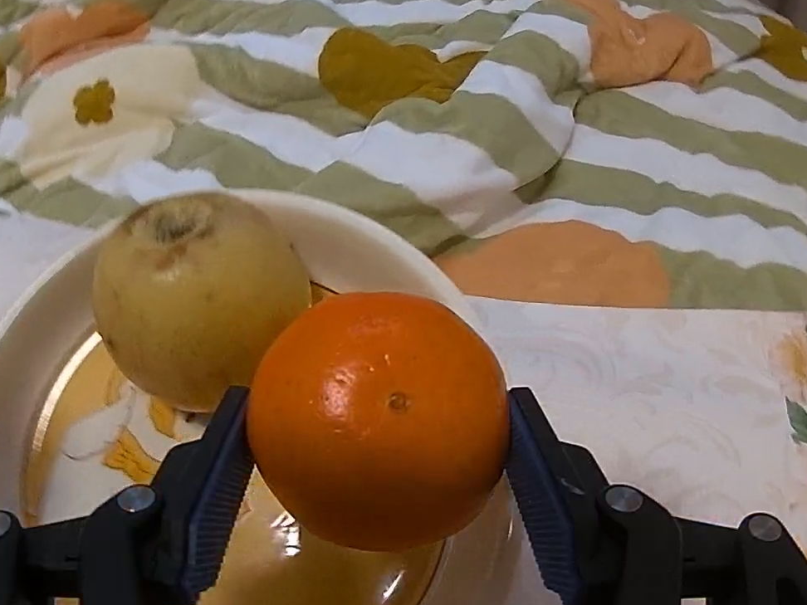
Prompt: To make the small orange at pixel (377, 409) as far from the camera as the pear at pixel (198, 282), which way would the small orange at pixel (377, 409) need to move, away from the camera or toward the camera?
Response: away from the camera

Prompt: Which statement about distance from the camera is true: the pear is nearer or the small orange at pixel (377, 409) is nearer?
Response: the small orange is nearer

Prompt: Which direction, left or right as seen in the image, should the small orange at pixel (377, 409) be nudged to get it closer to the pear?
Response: left

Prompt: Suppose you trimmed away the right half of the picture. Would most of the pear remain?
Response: yes

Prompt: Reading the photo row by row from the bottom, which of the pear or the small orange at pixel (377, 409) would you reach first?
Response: the small orange

